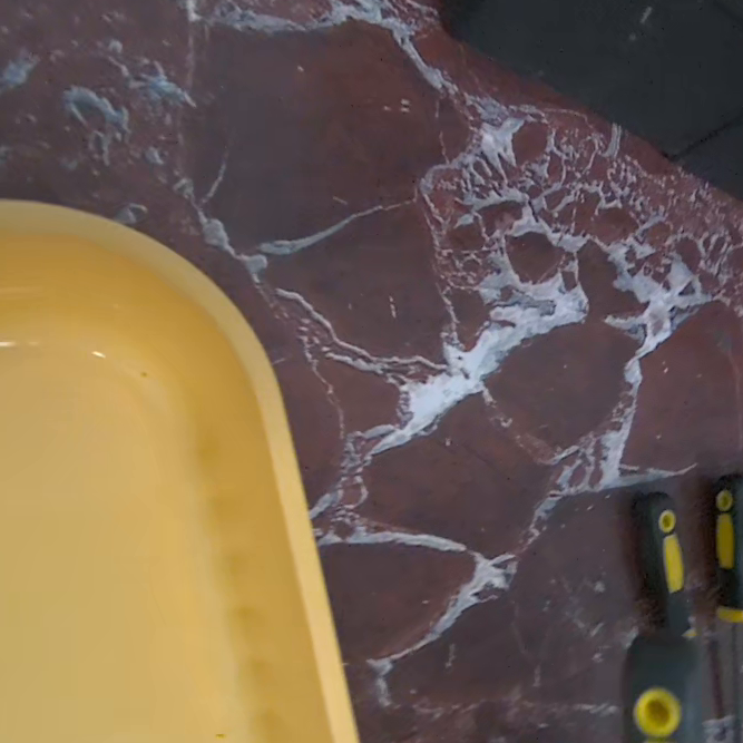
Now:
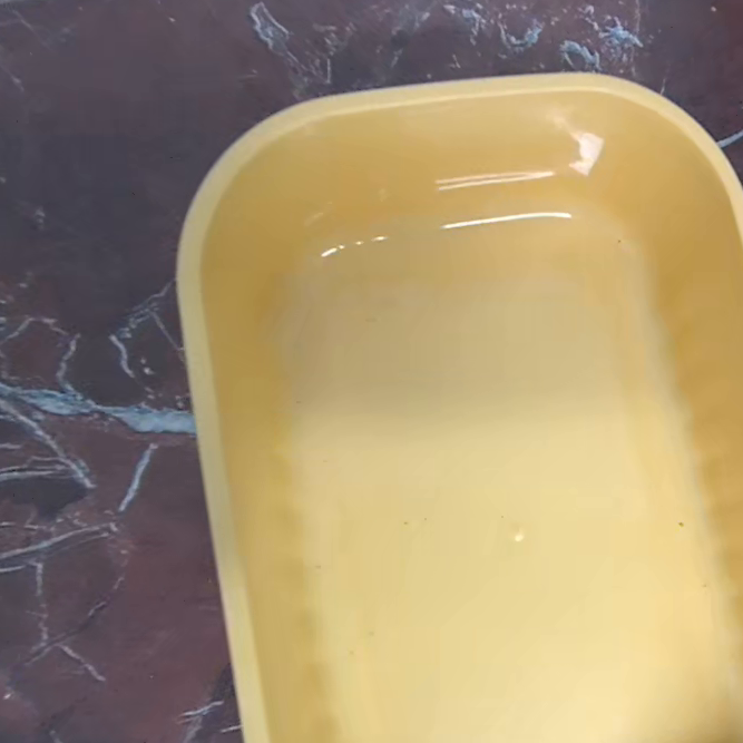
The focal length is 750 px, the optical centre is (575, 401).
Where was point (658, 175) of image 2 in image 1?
[171, 320]
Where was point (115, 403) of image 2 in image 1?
out of view
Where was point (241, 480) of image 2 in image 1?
out of view
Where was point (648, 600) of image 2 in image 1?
out of view
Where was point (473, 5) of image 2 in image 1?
out of view
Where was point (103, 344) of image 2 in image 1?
out of view
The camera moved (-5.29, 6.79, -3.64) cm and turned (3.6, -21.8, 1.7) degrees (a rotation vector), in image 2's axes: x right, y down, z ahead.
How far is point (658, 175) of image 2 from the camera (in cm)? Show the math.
Match in image 1: (171, 320)
Lens distortion: small, but non-square pixels can throw off triangulation
Depth ≈ 25.2 cm
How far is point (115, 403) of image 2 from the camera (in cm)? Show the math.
Match in image 1: out of view, so can't triangulate
Depth ≈ 24.4 cm
